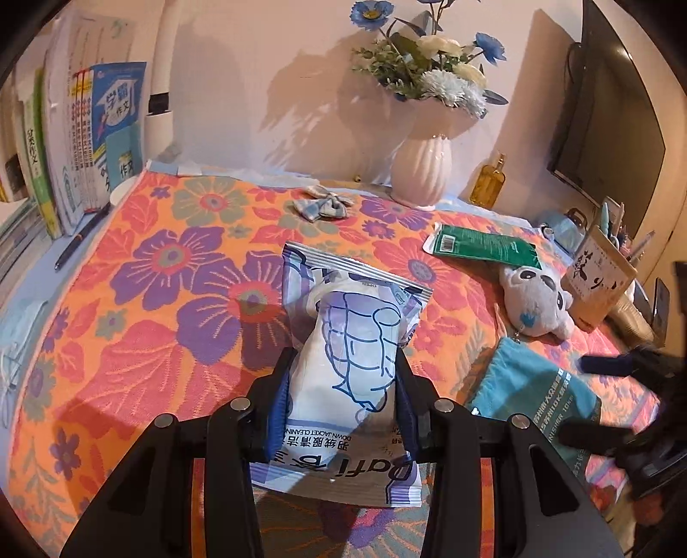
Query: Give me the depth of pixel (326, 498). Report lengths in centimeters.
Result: 8.4
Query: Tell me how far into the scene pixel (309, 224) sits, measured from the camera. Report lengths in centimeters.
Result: 27.7
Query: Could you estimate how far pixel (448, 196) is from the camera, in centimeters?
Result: 49.5
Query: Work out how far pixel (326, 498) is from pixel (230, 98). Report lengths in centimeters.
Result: 47.4
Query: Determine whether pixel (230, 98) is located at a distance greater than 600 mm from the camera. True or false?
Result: false
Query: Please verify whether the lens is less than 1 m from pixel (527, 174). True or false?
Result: true
